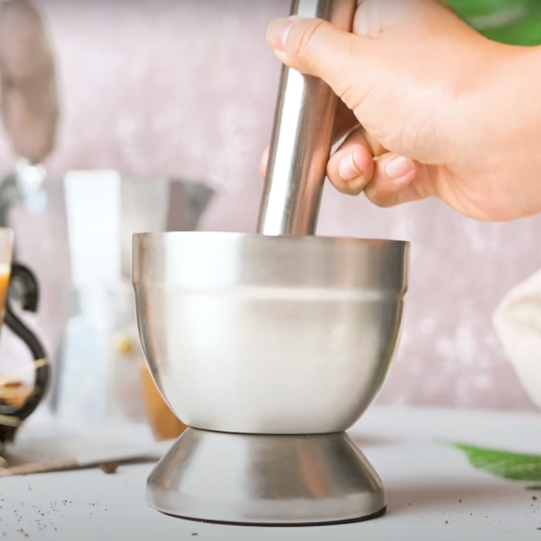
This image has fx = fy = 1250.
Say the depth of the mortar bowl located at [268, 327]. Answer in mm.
529
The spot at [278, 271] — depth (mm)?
527
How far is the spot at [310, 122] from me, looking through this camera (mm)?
577
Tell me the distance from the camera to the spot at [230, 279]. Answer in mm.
531
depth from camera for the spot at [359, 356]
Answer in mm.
544
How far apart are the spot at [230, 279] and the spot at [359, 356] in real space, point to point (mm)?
67
